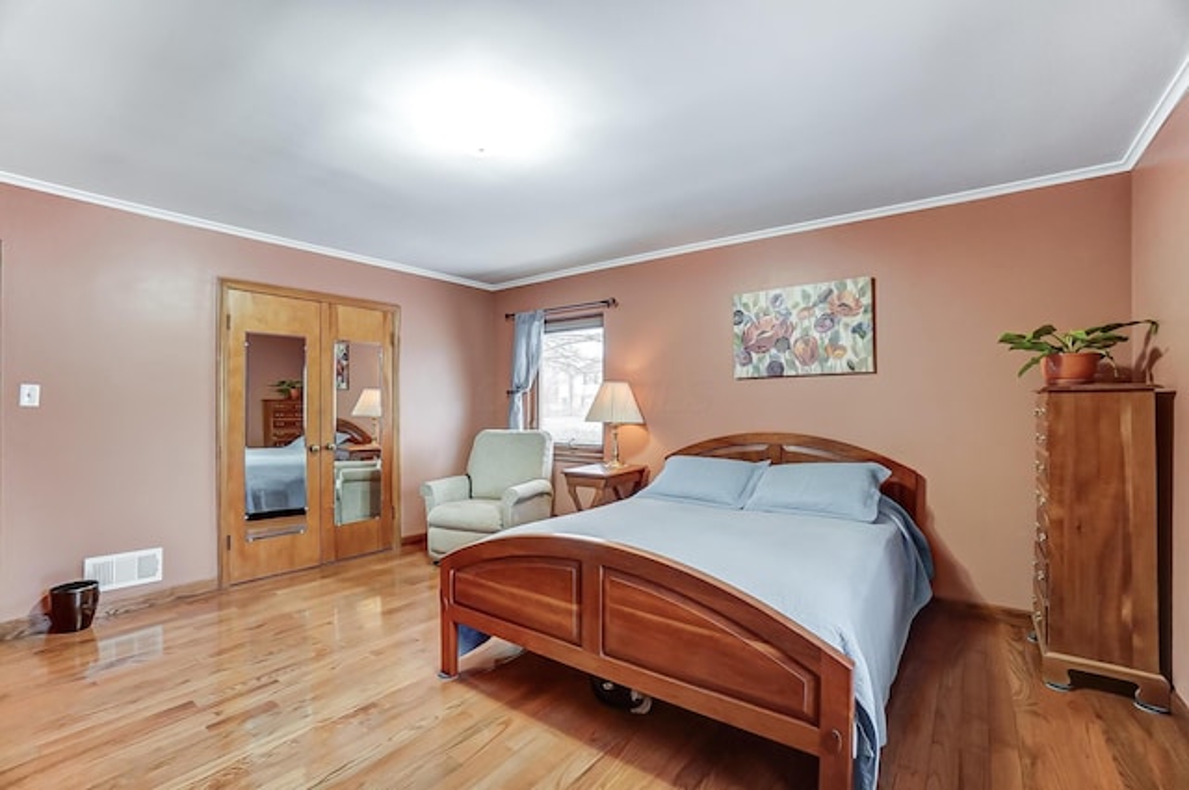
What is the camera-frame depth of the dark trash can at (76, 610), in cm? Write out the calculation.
Opposite edges: (73, 581), (73, 632)
Physical span across the line of sight ≈ 27.2 cm
Span in pixels = 632 - 581 = 51 px
Focal length ≈ 570 px
Depth = focal length · physical span / span in pixels = 570 · 27.2 / 51 = 304.0 cm
